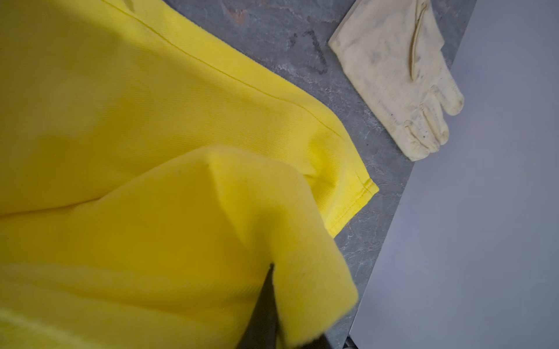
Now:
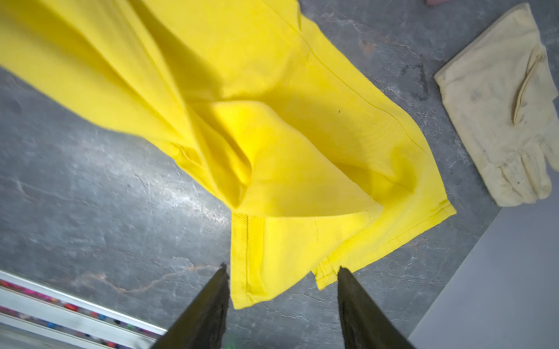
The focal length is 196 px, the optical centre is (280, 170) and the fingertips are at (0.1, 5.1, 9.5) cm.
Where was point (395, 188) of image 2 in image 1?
[318, 185]
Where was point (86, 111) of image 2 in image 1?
out of view
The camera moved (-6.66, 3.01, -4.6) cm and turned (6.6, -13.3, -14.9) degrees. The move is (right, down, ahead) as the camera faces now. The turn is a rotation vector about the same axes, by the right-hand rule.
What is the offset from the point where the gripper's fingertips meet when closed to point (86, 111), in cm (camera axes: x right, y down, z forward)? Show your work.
Match in image 1: out of view, so can't triangulate
Estimated depth ≈ 17.4 cm
Right of the camera ≈ -17.3 cm
Down from the camera ≈ -4.8 cm
Offset = (right, down, depth) - fingertips = (-17.3, -4.8, 17.4) - (0.1, 5.1, 9.5) = (-17.4, -9.9, 7.9) cm
Would the fingertips close on that exact spot? no
